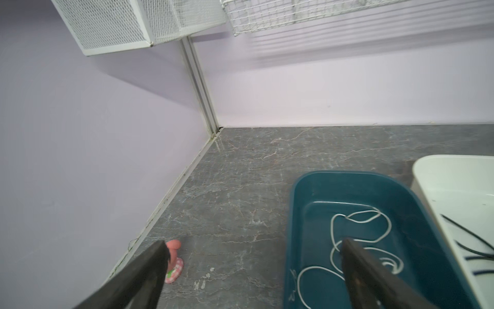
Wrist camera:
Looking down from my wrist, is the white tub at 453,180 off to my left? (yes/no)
no

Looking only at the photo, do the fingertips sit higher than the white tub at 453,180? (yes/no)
no

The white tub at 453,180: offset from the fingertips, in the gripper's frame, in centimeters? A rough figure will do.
right: 33 cm, then down: 8 cm, then forward: 17 cm

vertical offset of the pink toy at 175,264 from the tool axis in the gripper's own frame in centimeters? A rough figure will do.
down: 19 cm

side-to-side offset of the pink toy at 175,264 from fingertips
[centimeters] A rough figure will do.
left: 12 cm

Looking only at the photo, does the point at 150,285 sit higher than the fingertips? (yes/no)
no

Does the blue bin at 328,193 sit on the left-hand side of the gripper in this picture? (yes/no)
no

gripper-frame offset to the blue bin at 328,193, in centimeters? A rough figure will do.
right: 14 cm, then down: 11 cm, then forward: 18 cm

